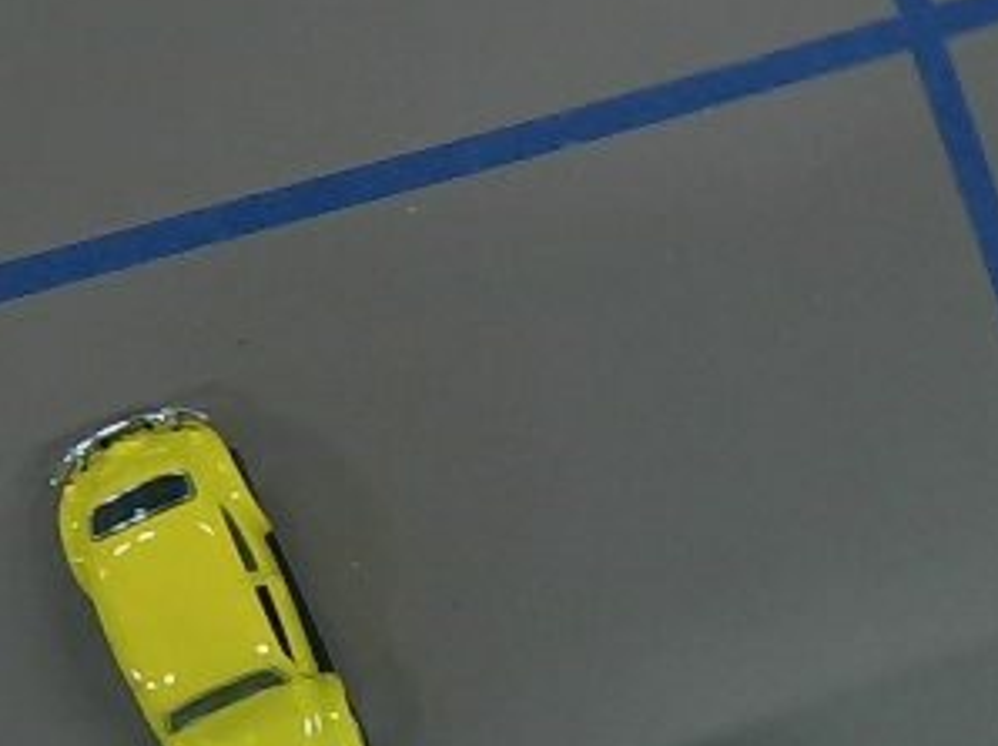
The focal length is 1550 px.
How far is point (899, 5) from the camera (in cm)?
42.7
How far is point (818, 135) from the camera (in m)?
0.42
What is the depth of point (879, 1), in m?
0.43
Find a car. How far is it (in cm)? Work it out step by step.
Location: (172, 553)
Edge pixels: (120, 672), (303, 596)
Apparent span = √((303 − 120)² + (672 − 596)²) = 198 px
Actual span ≈ 4.6 cm
Distance from the camera = focal length × actual span / apparent span = 1550 × 4.6 / 198 = 36.0 cm
